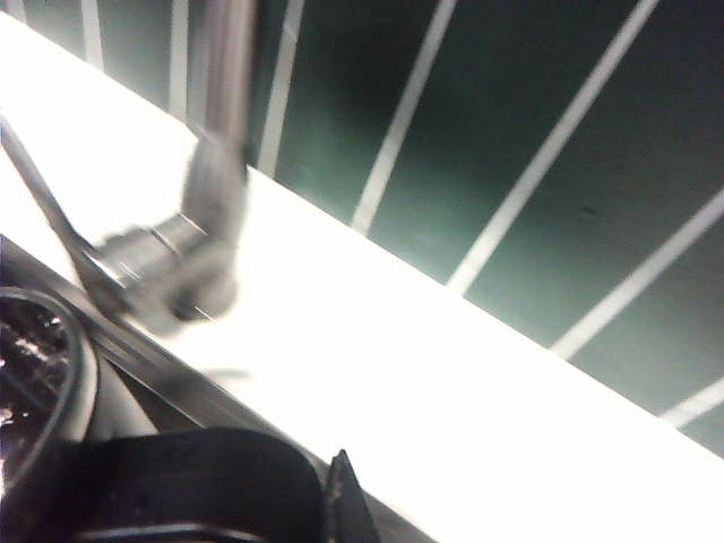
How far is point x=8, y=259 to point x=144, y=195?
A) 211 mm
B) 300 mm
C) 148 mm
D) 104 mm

D

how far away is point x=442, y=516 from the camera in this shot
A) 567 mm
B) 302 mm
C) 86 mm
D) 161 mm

B

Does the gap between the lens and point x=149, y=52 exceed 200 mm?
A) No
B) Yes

B

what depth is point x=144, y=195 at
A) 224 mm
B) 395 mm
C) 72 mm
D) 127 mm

B

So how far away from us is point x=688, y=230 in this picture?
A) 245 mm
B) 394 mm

A

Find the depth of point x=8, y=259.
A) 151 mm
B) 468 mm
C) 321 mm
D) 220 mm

C

